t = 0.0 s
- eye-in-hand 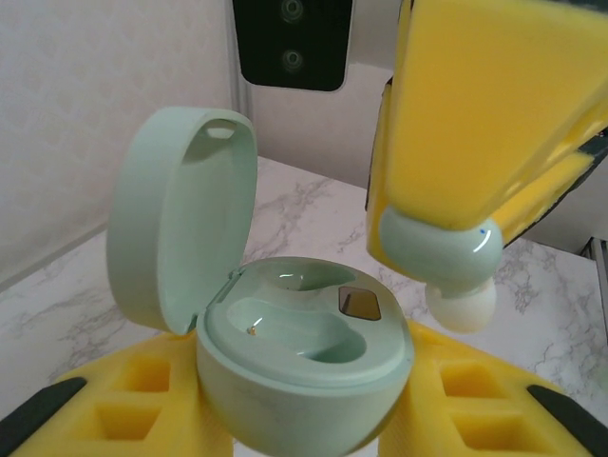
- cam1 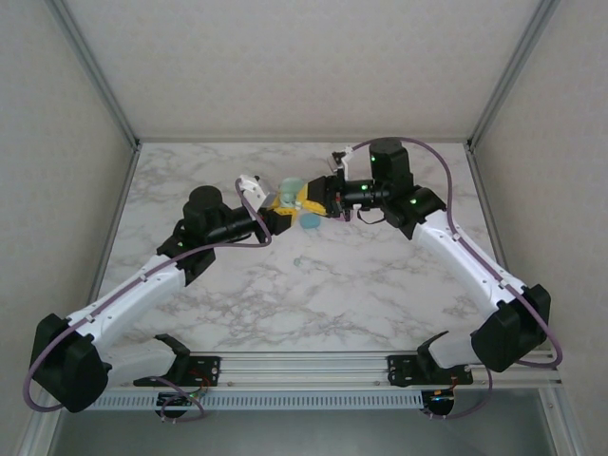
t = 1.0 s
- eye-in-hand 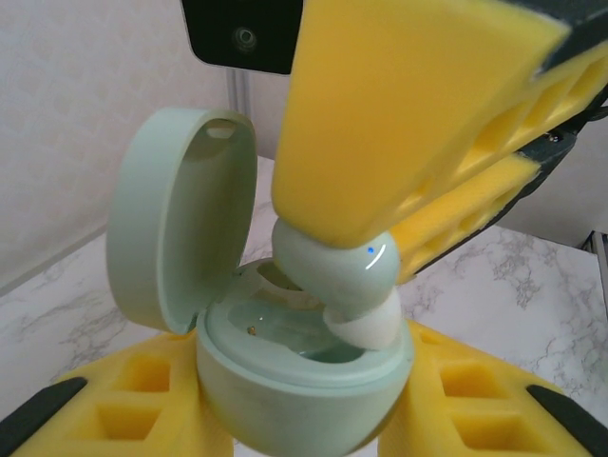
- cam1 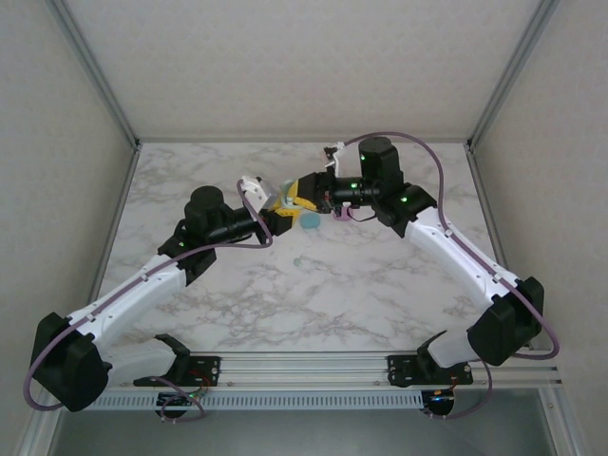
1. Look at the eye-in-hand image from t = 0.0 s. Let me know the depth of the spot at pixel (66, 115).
The camera is 508 mm from the spot at pixel (66, 115).
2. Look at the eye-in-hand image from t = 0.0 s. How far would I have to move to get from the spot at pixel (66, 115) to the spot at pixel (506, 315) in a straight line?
657 mm
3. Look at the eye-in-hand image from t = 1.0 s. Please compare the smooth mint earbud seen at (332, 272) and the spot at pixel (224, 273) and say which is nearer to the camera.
Looks like the smooth mint earbud seen at (332, 272).
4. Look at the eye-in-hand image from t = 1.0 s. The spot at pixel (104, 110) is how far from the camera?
559 mm or so.
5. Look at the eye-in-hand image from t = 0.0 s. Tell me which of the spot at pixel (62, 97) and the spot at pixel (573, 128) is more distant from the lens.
The spot at pixel (62, 97) is farther.
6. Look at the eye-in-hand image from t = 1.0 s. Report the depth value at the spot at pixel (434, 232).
The depth is 67 mm.
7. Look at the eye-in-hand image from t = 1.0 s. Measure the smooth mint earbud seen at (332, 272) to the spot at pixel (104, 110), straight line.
Roughly 619 mm in a straight line.
